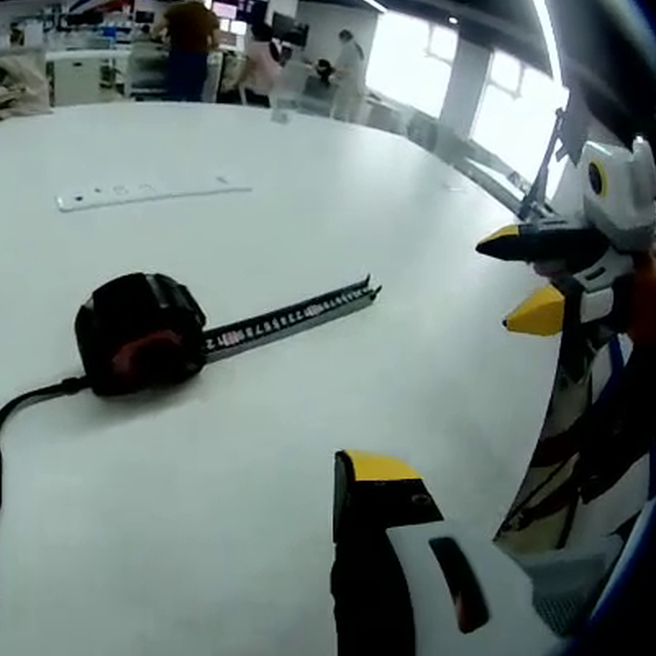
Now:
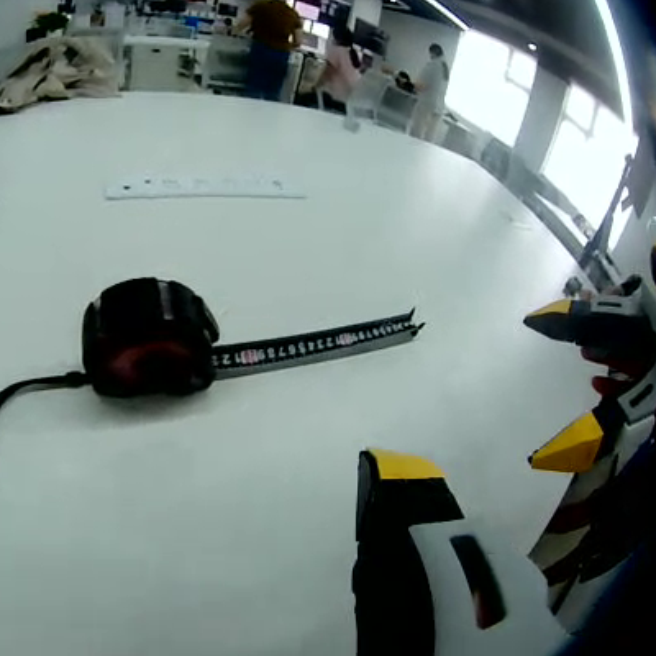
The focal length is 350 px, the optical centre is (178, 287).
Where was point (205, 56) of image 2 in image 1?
[126, 65]
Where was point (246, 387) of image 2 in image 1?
[232, 368]
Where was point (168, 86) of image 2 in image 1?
[92, 98]
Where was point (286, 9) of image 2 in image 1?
[203, 10]
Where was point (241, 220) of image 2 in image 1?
[194, 217]
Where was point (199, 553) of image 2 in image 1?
[230, 527]
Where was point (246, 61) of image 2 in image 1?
[166, 66]
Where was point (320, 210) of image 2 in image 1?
[265, 199]
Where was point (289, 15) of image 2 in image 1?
[207, 16]
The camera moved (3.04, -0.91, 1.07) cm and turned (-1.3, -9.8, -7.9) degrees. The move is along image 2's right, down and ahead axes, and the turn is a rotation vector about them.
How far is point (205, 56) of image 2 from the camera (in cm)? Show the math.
Match in image 1: (126, 65)
Lens distortion: too large to triangulate
Depth by eye ≈ 272.4 cm
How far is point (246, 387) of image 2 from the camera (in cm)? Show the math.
Match in image 1: (232, 368)
Lens distortion: small
Without the rotation = (232, 368) rotated by (1.3, 9.8, 7.9) degrees = (283, 374)
Shift in x = 283 - 246 = 37 px
Pixels from centre = 283 - 178 = 105 px
Depth = (focal length × move right - pixels from centre × move ahead) / shift = (350 × 3.04 - 105 × 1.07) / 37 = (1064 - 112.35) / 37 = 951.65 / 37 = 25.7 cm
